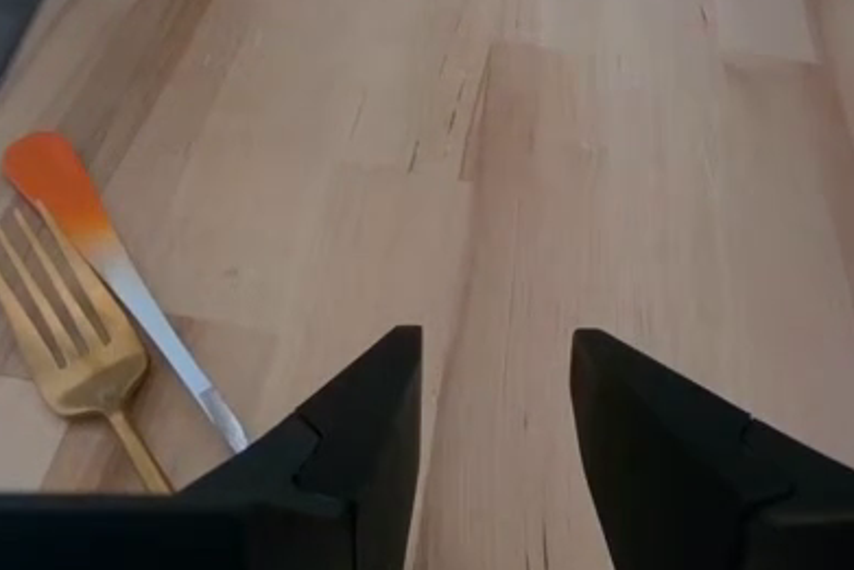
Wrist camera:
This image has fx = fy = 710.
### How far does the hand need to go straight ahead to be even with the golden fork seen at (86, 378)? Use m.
Around 0.064 m

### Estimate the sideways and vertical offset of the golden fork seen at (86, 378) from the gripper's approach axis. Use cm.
10.4 cm left, then 4.0 cm down

